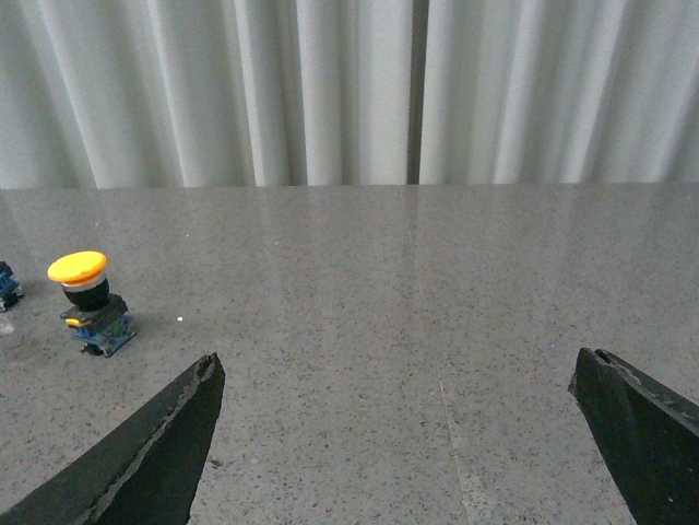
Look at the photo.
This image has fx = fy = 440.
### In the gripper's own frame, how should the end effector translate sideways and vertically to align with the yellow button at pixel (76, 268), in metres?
Move the gripper 0.207 meters to the left and 0.088 meters down.

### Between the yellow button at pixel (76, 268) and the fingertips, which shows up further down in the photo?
The fingertips are further down in the photo.

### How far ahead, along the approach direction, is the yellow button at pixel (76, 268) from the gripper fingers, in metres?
Still 0.195 meters.

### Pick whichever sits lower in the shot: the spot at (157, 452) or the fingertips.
In the shot, the spot at (157, 452) appears lower than the fingertips.

